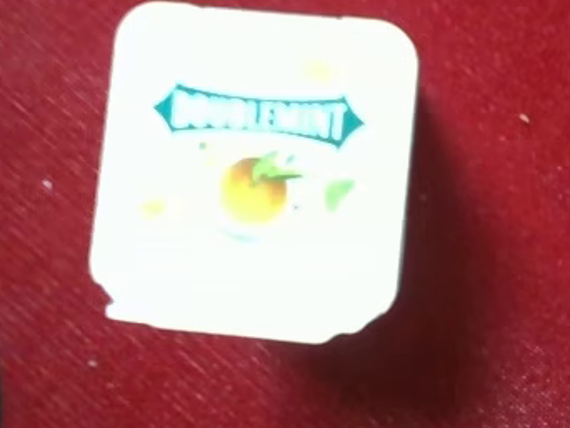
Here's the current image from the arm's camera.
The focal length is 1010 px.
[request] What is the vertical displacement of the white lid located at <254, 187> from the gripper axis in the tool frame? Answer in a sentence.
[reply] In the wrist camera image, the vertical offset of the white lid located at <254, 187> from the gripper's pointing line is 1.0 cm up.
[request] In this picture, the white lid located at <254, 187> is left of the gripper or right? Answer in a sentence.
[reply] In the photo, the white lid located at <254, 187> is found to the left of the gripper.
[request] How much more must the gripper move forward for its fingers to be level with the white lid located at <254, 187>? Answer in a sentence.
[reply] Along the tool axis, the white lid located at <254, 187> sits beyond the tool tip by 1.9 cm.
